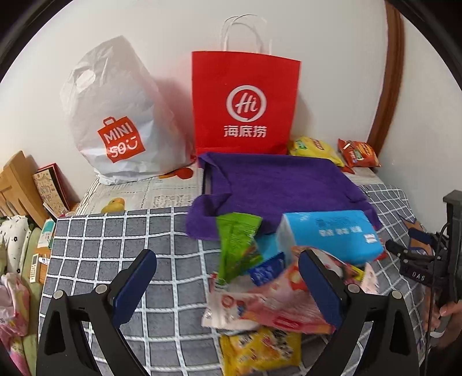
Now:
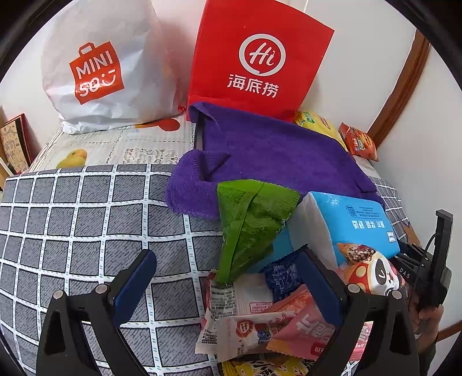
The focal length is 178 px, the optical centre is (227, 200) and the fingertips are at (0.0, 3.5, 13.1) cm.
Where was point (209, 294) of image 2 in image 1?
[213, 288]
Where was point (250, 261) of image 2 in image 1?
[239, 265]
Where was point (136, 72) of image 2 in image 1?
[152, 138]
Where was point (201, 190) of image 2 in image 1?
[208, 222]
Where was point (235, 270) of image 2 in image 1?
[229, 271]
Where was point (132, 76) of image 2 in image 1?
[149, 141]
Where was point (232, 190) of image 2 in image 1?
[223, 221]
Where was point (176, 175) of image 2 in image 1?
[190, 214]
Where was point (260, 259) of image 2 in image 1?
[252, 265]
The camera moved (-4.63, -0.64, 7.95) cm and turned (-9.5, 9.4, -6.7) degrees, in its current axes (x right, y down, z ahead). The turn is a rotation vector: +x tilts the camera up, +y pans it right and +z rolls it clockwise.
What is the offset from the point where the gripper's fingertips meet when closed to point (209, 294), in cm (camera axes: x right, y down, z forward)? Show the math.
In image 1: (213, 288)
Lens distortion: large, but it mostly cancels out here
Corrected for the turn = (213, 288) rotated by (9.5, -9.4, 6.7) degrees = (177, 252)
Parallax in y = 252 - 294 = -42 px
Pixels from centre = 252 - 200 = 52 px
Depth = (focal length * move down - pixels from centre * move ahead) / parallax = (178 * (-0.64) - 52 * 7.95) / (-42) = (-113.92 - 413.4) / (-42) = -527.32 / (-42) = 12.6 cm
Right of the camera ~ -1.4 cm
Down from the camera ~ 7.4 cm
Offset = (right, down, depth) - fingertips = (-1.4, 7.4, 12.6) - (0.0, 3.5, 13.1) = (-1.4, 3.9, -0.5) cm
Between the fingers? no
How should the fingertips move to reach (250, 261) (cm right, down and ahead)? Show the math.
In image 1: (239, 265)
Lens distortion: small
Corrected for the turn = (239, 265) rotated by (9.5, -9.4, 6.7) degrees = (204, 233)
Parallax in x = 204 - 250 = -46 px
Pixels from centre = 204 - 227 = -23 px
Depth = (focal length * move right - pixels from centre * move ahead) / parallax = (178 * (-4.63) - (-23) * 7.95) / (-46) = (-824.14 - (-182.85)) / (-46) = -641.29 / (-46) = 13.9 cm
Right of the camera ~ 1.9 cm
Down from the camera ~ 4.9 cm
Offset = (right, down, depth) - fingertips = (1.9, 4.9, 13.9) - (0.0, 3.5, 13.1) = (1.9, 1.4, 0.8) cm
Between the fingers? maybe
